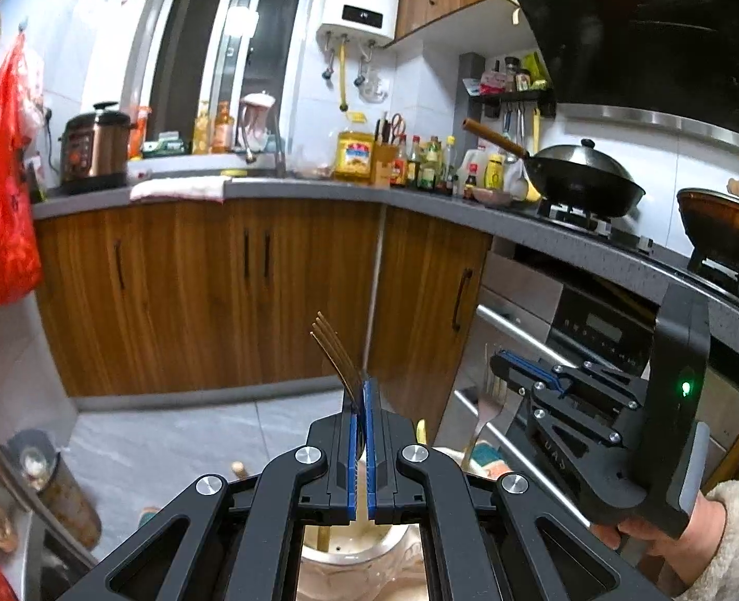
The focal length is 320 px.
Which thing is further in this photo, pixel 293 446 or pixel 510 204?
pixel 510 204

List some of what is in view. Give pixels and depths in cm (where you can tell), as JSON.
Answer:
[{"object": "silver fork", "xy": [487, 417]}, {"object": "gold fork", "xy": [334, 351]}, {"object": "cream holder", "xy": [353, 567], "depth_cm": 12.9}]

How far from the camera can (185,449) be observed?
0.828 metres

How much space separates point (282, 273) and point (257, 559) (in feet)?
3.168

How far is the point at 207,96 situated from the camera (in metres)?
1.153

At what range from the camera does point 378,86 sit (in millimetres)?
1323

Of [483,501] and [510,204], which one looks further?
[510,204]

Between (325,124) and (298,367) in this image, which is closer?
(298,367)

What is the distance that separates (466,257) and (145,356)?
3.273 ft

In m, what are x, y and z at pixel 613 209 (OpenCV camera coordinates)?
(0.598, -0.229, 0.597)

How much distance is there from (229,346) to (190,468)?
1.385 ft

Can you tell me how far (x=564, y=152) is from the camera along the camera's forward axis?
23.67 inches

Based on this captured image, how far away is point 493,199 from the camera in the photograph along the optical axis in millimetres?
1066

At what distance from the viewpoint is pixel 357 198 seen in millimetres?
948

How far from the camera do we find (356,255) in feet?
3.446

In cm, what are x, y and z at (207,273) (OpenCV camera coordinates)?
(-47.7, -8.2, 86.1)

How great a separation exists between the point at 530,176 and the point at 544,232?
1.152 feet

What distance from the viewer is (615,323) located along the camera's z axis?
382 millimetres
